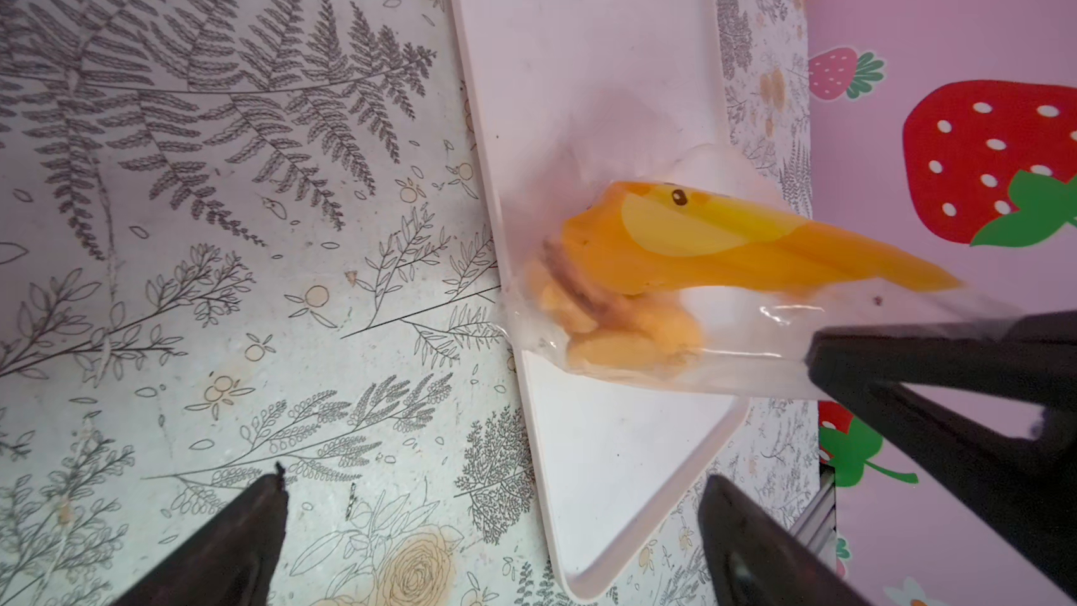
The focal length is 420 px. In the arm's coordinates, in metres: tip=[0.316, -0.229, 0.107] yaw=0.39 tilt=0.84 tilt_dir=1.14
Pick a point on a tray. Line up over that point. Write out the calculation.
Tray: pixel (595, 21)
Spot straight below the gripper: (344, 398)
Error right in the image ~ 0.151 m
Error up in the image ~ 0.197 m
Image right, in the arm's axes = (cos(yaw), sin(yaw)) = (cos(0.39), sin(0.39)) = (0.925, 0.380)
Image up, in the arm's axes = (-sin(yaw), cos(yaw)) = (-0.380, 0.925)
Move = error right * image right + error up * image up = 0.151 * (0.925, 0.380) + 0.197 * (-0.380, 0.925) = (0.065, 0.240) m
Goal = tip + move = (0.316, -0.229) + (0.065, 0.240) = (0.381, 0.011) m
Distance to move = sqrt(0.065**2 + 0.240**2) = 0.249 m
Lined up already (within 0.02 m)? 0.249 >= 0.02, so no
